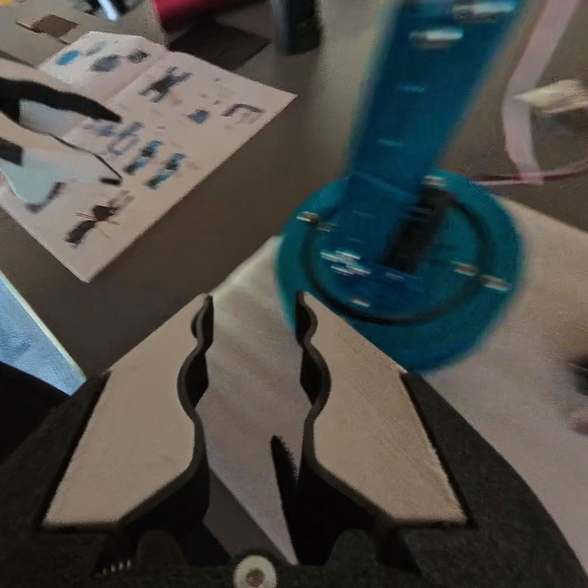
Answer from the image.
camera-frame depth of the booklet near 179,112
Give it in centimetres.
44.3
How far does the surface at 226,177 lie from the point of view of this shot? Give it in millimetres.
374
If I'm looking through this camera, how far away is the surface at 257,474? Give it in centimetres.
21.7
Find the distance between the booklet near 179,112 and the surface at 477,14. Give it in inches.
16.4
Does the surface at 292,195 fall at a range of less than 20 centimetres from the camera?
no
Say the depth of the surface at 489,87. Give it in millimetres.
384
